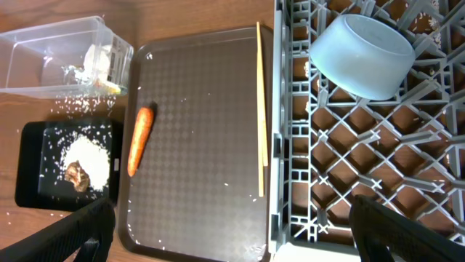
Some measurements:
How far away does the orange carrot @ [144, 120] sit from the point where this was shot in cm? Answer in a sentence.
The range from the camera to the orange carrot @ [144, 120] is 44.3 centimeters.
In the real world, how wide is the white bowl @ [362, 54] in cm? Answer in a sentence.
Measured across, the white bowl @ [362, 54] comes to 10.3 centimeters.
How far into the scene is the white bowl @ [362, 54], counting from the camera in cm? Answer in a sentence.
Looking through the camera, the white bowl @ [362, 54] is about 24.3 centimeters away.
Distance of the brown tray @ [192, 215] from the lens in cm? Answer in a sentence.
The depth of the brown tray @ [192, 215] is 41.1 centimeters.
